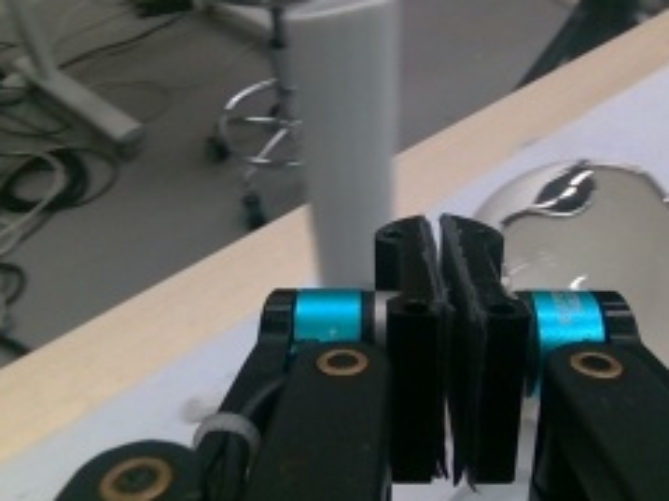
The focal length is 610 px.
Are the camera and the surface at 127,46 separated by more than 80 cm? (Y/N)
Y

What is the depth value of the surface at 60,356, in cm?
around 39.0 cm

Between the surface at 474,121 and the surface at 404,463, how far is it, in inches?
around 19.3 in

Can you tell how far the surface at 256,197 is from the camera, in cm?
around 137.4 cm

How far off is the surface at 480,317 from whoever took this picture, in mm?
around 81 mm

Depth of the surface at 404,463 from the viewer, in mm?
around 86 mm

